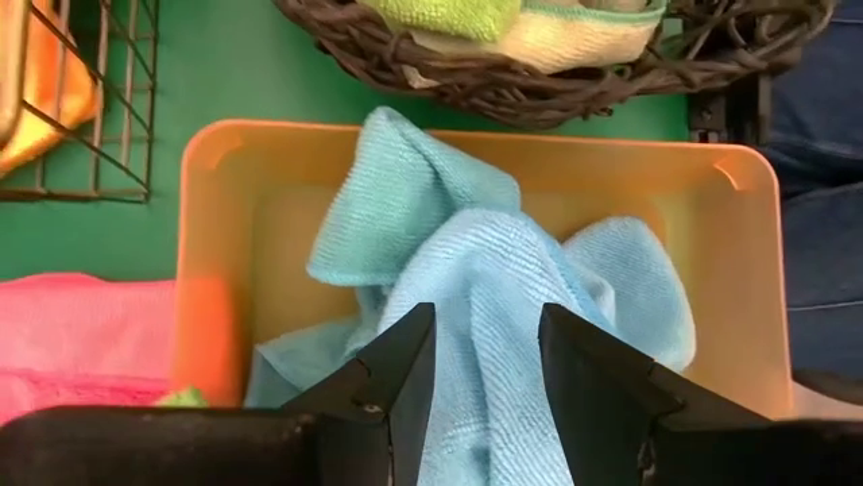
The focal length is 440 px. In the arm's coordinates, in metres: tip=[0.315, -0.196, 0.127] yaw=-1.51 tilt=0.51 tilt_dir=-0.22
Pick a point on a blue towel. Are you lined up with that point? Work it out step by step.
Blue towel: at (436, 242)
Where the gripper would land: (450, 320)
Error right in the image ≈ -0.005 m
Error up in the image ≈ 0.025 m
Image right, in the arm's axes = (cos(yaw), sin(yaw)) = (cos(-1.51), sin(-1.51)) = (0.061, -0.998)
Image up, in the arm's axes = (-sin(yaw), cos(yaw)) = (0.998, 0.061)
Move = error right × image right + error up × image up = -0.005 × (0.061, -0.998) + 0.025 × (0.998, 0.061) = (0.025, 0.007) m
New position = tip + move = (0.315, -0.196) + (0.025, 0.007) = (0.340, -0.189) m
Length of the move = √(0.025² + 0.007²) = 0.026 m
Lined up (within 0.02 m)? 0.026 ≥ 0.02, so no
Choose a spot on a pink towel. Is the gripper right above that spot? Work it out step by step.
Pink towel: at (85, 324)
Where the gripper would land: (450, 320)
Error right in the image ≈ -0.152 m
Error up in the image ≈ -0.004 m
Image right, in the arm's axes = (cos(yaw), sin(yaw)) = (cos(-1.51), sin(-1.51)) = (0.061, -0.998)
Image up, in the arm's axes = (-sin(yaw), cos(yaw)) = (0.998, 0.061)
Move = error right × image right + error up × image up = -0.152 × (0.061, -0.998) + (-0.004) × (0.998, 0.061) = (-0.013, 0.151) m
New position = tip + move = (0.315, -0.196) + (-0.013, 0.151) = (0.302, -0.045) m
Length of the move = √((-0.013)² + 0.151²) = 0.152 m
Lined up (within 0.02 m)? 0.152 ≥ 0.02, so no
